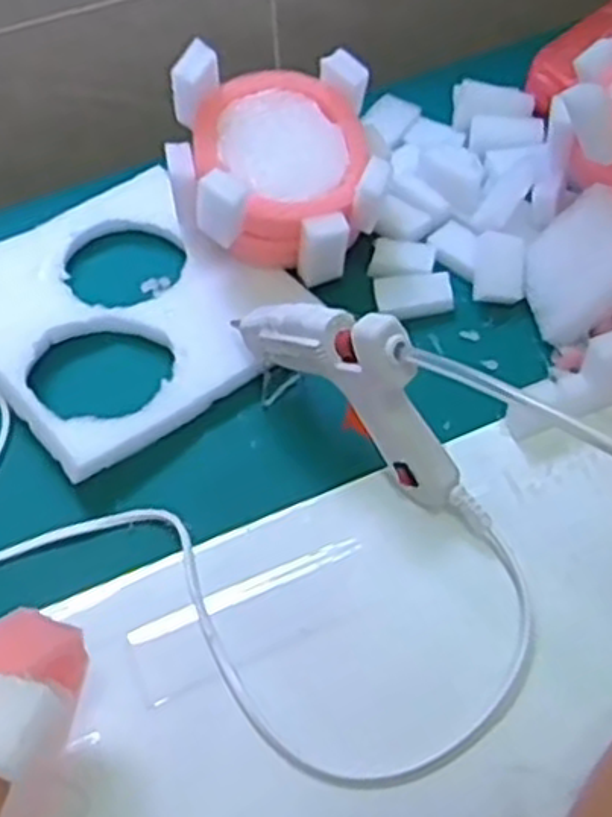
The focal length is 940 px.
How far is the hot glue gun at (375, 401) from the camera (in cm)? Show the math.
Edges: (260, 308), (466, 496)
True span ≈ 14.2 cm
Apparent span = √((466 − 260)² + (496 − 308)²) = 279 px
Distance = focal length × true span / apparent span = 940 × 14.2 / 279 = 47.8 cm
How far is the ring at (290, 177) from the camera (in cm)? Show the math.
Edges: (324, 57), (323, 283)
True span ≈ 13.7 cm
Apparent span = √((324 − 323)² + (283 − 57)²) = 226 px
Distance = focal length × true span / apparent span = 940 × 13.7 / 226 = 57.0 cm
